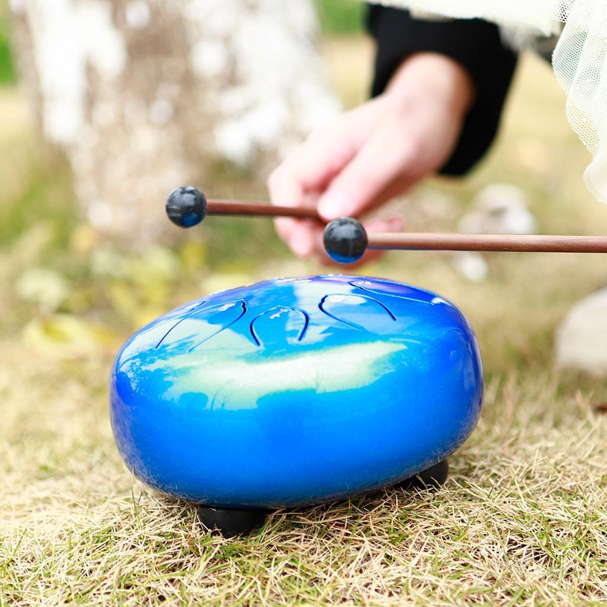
Question: Depth of the black rubber drum foot at pixel <231, 520> from the viewer, in metres? A rough figure will do.
Answer: 0.45 m

Question: So which is larger, the black rubber drum foot at pixel <231, 520> or else the blue steel tongue drum?
Answer: the blue steel tongue drum

Question: Kindly provide the distance between the black rubber drum foot at pixel <231, 520> and the blue steel tongue drum at pixel <296, 394>. In metres, please. A rough figure will do.
Answer: 0.06 m

